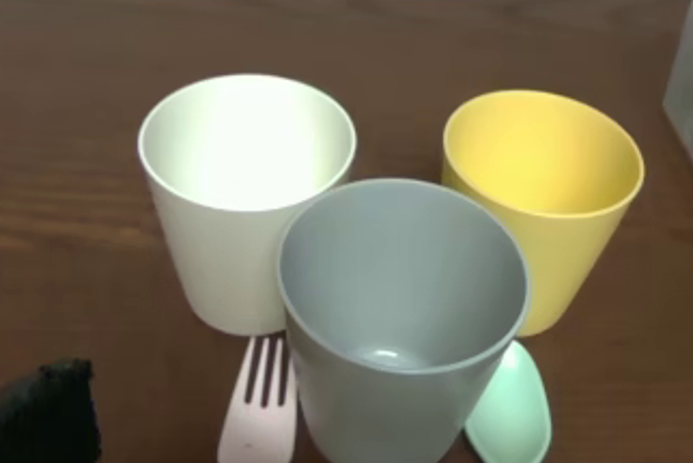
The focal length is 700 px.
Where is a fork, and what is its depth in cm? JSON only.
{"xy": [259, 421], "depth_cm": 25.1}
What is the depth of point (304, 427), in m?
0.254
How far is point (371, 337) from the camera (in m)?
0.275
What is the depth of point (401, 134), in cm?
40.0
